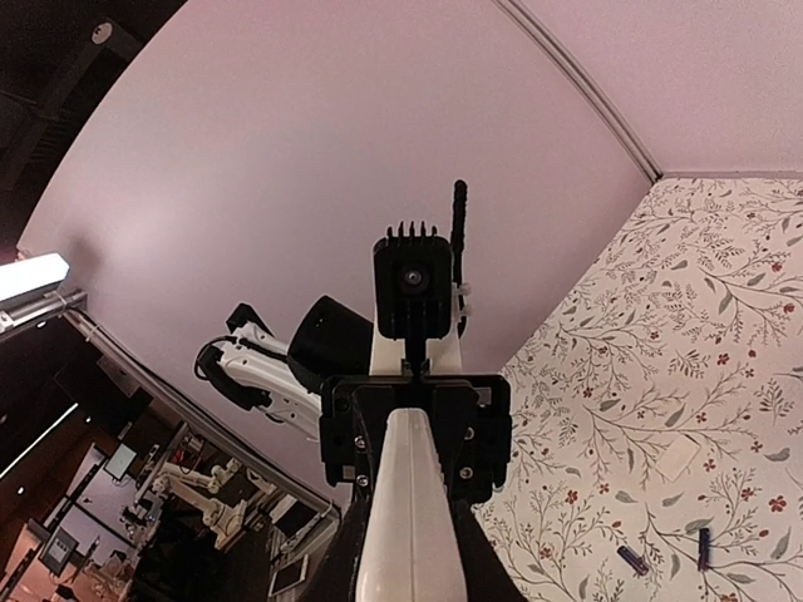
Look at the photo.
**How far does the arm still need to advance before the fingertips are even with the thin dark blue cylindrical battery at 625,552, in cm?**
Roughly 14.1 centimeters.

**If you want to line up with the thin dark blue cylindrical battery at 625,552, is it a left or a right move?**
Right.

